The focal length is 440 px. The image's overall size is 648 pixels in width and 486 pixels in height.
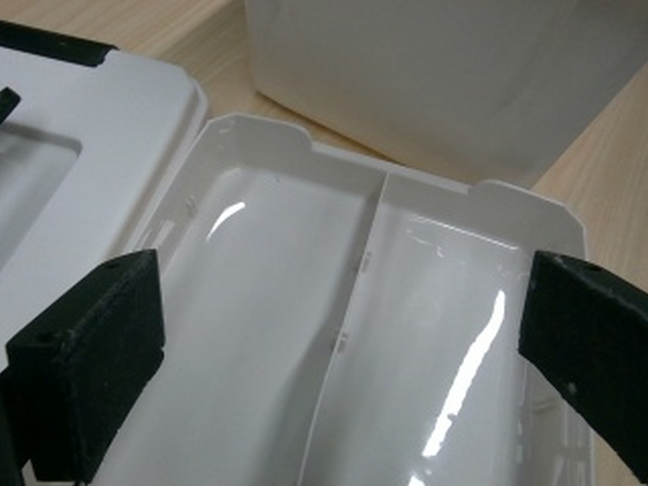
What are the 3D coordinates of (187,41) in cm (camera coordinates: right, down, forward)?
(-8.5, -12.5, 26.8)

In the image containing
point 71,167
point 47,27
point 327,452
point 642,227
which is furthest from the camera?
point 47,27

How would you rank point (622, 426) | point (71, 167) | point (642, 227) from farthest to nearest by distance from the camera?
point (642, 227) > point (71, 167) > point (622, 426)

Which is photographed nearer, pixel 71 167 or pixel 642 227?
pixel 71 167

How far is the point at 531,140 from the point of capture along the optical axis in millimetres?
178

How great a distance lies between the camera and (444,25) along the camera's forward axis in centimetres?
15.9

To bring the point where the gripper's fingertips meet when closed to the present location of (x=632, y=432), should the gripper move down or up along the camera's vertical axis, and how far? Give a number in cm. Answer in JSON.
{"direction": "down", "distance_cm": 2.3}

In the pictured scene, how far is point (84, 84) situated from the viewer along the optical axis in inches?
7.98

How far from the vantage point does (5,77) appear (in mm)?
200

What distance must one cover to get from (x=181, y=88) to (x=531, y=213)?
0.17 m

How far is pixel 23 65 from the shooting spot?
8.06 inches

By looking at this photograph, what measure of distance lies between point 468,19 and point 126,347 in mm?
149

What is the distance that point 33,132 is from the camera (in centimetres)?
18.7

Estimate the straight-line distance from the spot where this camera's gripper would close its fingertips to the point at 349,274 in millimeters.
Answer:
87

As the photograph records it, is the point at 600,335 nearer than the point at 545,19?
Yes

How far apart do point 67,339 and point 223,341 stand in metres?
0.12

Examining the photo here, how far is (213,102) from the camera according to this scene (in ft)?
0.80

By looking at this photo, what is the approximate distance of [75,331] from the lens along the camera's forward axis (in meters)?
0.06

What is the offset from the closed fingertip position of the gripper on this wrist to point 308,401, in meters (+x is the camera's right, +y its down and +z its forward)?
(-0.010, 0.055, 0.057)

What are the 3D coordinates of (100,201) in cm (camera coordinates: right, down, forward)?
(-9.0, -1.7, 17.2)

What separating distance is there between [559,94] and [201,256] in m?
0.15

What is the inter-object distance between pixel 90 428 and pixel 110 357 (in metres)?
0.01

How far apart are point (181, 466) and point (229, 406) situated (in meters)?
0.03

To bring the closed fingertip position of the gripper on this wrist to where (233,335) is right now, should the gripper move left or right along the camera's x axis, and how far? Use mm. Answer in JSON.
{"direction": "left", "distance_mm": 42}

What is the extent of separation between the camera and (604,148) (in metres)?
0.26

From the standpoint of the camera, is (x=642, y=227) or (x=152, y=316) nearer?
(x=152, y=316)

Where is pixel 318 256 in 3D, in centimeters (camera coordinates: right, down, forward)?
(-0.3, 0.6, 20.3)
